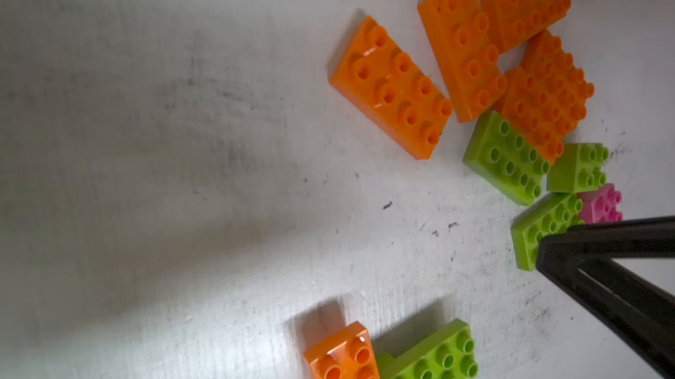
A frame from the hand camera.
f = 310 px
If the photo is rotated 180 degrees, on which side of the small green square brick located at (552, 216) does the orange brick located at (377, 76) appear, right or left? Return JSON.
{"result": "right"}
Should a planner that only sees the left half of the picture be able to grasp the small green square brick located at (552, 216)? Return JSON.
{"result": "no"}
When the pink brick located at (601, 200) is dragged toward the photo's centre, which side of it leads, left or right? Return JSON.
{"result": "left"}
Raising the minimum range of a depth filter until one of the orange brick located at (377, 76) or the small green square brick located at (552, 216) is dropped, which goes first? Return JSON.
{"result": "the orange brick"}
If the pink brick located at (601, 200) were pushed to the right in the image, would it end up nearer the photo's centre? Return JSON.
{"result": "no"}
